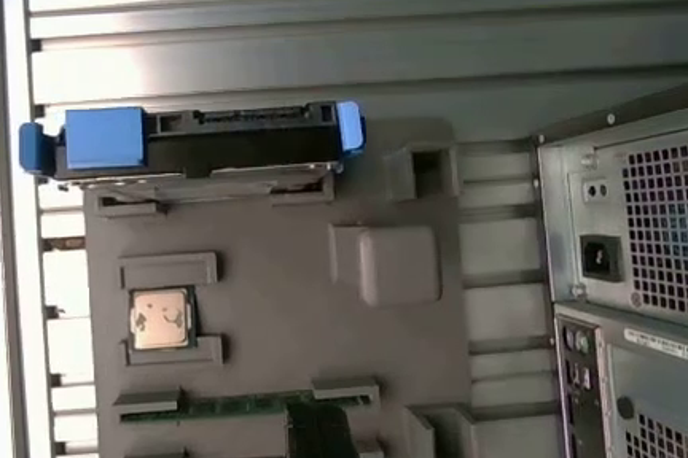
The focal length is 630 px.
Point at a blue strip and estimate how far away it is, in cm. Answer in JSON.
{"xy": [102, 137], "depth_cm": 21.4}
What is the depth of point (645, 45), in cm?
38.5
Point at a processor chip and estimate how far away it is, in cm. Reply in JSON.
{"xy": [160, 312], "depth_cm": 35.5}
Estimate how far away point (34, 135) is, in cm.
20.8
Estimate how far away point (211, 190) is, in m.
0.292
